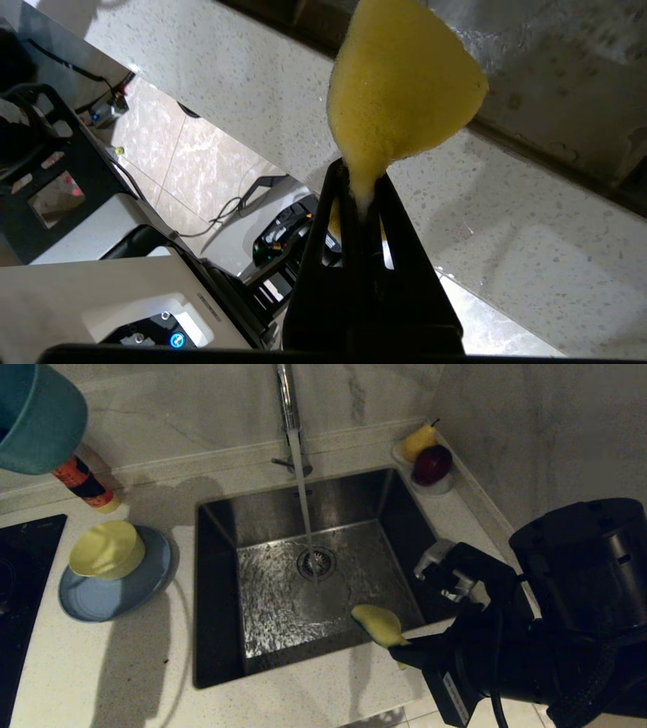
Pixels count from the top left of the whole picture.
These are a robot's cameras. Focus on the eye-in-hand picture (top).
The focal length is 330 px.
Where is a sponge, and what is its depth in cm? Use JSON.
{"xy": [398, 95], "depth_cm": 10.3}
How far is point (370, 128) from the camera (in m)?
0.100
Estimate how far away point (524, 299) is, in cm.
22.6
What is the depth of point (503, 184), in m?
0.220
